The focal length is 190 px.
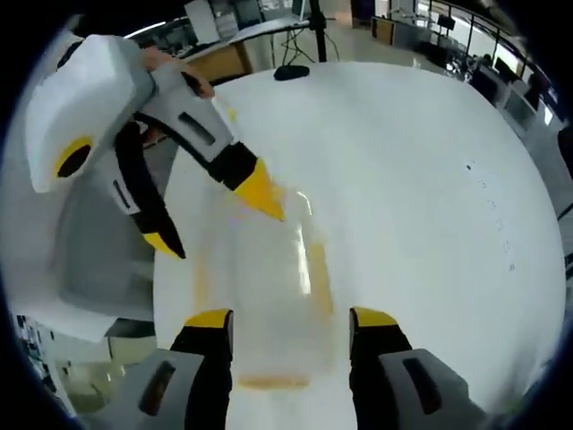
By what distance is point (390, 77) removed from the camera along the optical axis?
1.278ft

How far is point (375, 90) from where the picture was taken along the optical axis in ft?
1.17

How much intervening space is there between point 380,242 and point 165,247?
0.24 meters

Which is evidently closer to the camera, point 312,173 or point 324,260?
point 324,260

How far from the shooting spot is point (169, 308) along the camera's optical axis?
21.7cm

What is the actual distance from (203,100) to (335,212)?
203 mm

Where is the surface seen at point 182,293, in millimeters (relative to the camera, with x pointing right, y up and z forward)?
(-152, -104, 225)

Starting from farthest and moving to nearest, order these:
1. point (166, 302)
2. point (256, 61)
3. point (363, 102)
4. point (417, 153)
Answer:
point (256, 61)
point (363, 102)
point (417, 153)
point (166, 302)

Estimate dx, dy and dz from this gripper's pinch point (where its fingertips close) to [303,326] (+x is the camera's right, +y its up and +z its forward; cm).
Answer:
(0.6, -6.5, 6.3)

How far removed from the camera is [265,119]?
13.59 inches

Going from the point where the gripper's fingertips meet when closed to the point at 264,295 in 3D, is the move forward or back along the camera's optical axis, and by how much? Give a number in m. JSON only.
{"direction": "forward", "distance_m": 0.084}

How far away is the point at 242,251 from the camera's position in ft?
0.78

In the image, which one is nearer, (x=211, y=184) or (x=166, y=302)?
(x=166, y=302)

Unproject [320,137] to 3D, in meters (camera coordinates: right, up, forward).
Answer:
(0.055, 0.143, 0.300)

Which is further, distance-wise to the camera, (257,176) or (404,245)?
(404,245)

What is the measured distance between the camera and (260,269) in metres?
0.23

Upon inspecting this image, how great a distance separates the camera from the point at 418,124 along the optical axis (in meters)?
0.29

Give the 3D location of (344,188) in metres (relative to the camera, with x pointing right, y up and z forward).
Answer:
(0.077, 0.045, 0.253)

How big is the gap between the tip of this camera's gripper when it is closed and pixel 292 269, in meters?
0.09

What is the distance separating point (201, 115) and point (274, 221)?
18.2 centimetres

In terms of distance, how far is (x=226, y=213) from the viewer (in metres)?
0.27

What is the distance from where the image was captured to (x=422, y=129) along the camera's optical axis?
0.936ft

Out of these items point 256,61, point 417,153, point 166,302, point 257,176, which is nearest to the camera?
point 257,176

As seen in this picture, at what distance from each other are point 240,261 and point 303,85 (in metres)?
0.44

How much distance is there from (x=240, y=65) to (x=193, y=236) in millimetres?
1850

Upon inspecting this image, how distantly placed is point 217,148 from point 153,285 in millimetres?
274

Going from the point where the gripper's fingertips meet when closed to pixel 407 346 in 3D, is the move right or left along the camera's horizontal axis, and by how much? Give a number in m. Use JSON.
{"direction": "right", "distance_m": 0.040}
